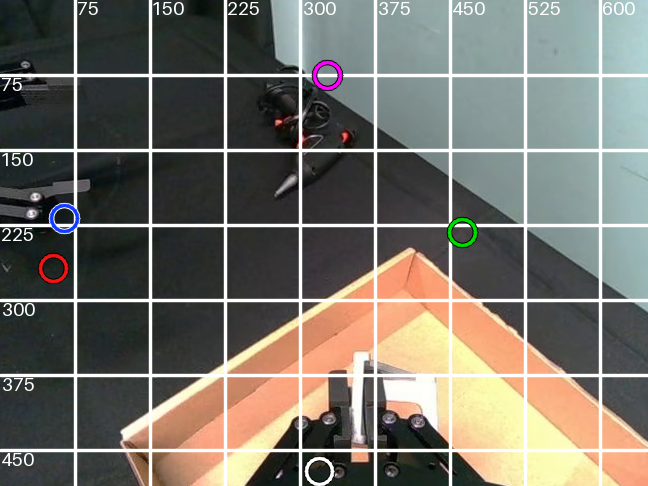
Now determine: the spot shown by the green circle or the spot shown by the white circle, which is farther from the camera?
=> spot shown by the green circle
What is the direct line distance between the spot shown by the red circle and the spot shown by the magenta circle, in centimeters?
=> 80.2
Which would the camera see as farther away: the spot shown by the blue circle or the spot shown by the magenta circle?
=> spot shown by the magenta circle
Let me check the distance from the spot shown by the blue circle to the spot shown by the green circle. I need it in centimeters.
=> 33.3
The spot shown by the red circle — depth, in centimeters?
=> 29.5
